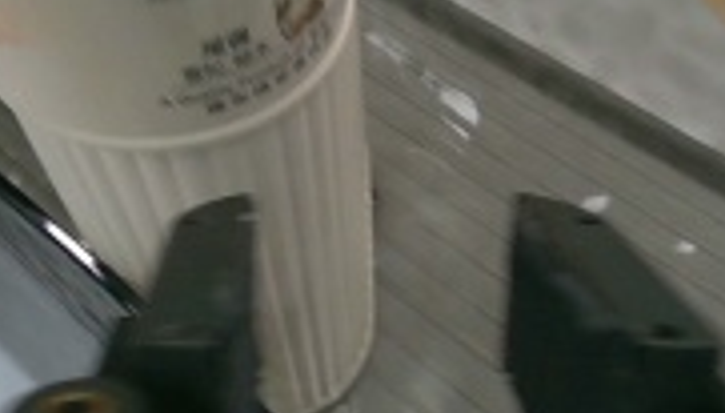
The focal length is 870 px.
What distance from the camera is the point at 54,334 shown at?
8.61 inches

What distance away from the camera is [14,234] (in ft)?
0.617

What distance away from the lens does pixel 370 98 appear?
0.257 metres

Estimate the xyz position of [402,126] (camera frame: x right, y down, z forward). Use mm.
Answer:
(11, -23, 252)

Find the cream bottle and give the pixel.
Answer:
(158,34)

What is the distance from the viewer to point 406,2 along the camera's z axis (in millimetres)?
277

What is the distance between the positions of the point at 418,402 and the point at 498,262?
1.71 inches

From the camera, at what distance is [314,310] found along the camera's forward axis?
173 mm

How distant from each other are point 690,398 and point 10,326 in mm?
189

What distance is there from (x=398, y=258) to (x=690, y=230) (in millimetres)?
76

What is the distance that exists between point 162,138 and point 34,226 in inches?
1.65

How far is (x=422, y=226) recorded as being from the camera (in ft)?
0.767

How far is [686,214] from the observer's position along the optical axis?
0.234 meters

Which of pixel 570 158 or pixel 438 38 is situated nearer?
pixel 570 158

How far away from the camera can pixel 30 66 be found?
115 mm

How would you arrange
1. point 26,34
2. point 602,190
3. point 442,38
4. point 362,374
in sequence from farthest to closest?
point 442,38 → point 602,190 → point 362,374 → point 26,34

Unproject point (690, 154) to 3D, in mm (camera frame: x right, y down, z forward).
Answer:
(89, -14, 243)

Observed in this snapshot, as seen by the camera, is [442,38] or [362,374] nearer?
[362,374]
